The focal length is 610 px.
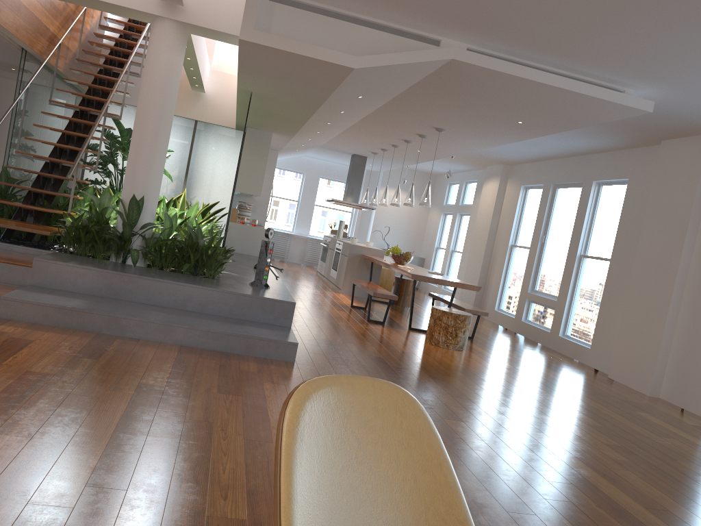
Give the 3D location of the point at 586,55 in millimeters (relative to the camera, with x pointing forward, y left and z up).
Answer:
(4572, -1776, 1565)

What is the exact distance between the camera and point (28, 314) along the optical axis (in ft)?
13.8

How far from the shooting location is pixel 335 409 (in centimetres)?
137

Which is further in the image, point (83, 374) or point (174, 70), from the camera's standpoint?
point (174, 70)

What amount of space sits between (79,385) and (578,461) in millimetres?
2847

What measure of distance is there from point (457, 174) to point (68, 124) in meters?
8.34

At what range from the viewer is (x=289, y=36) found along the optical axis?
459 centimetres

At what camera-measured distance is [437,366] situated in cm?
554

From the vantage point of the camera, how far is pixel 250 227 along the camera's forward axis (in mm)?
9312

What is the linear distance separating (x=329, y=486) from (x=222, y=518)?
103cm

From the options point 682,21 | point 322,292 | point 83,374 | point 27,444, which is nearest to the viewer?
point 27,444

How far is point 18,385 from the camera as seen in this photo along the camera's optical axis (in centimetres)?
299

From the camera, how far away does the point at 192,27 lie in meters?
5.47

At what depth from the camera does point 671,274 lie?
20.4 ft

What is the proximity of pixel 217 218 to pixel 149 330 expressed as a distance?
5.64 meters

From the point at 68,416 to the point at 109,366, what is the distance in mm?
876

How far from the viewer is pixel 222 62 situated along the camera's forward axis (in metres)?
9.66

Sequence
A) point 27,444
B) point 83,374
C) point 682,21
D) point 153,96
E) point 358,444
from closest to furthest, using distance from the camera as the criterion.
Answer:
point 358,444, point 27,444, point 83,374, point 682,21, point 153,96

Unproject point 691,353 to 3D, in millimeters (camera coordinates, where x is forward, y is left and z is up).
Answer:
(5923, -3329, -885)

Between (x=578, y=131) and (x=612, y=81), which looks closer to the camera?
(x=612, y=81)

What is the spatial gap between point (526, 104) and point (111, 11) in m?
3.89

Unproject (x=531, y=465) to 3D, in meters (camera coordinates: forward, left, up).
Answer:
(3.34, -1.00, -1.11)

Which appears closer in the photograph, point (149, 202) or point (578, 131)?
point (149, 202)
